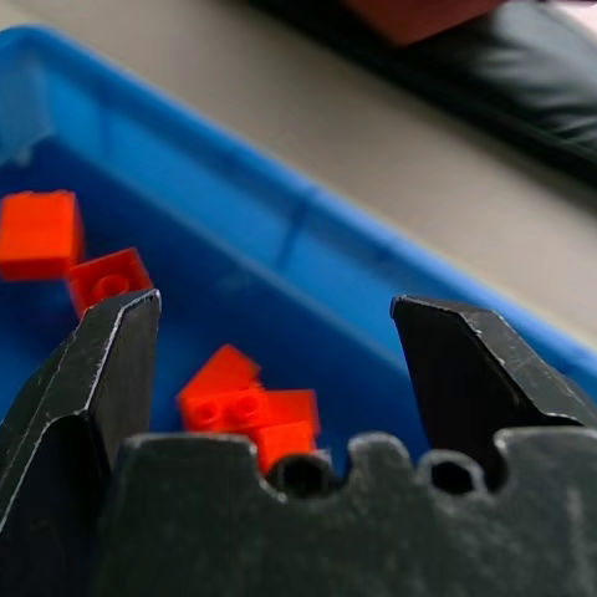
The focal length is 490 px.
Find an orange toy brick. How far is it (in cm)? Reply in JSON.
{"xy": [37, 243], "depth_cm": 20.7}
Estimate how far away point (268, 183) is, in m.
0.204
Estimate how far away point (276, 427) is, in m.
0.183
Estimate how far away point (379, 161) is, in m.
0.297
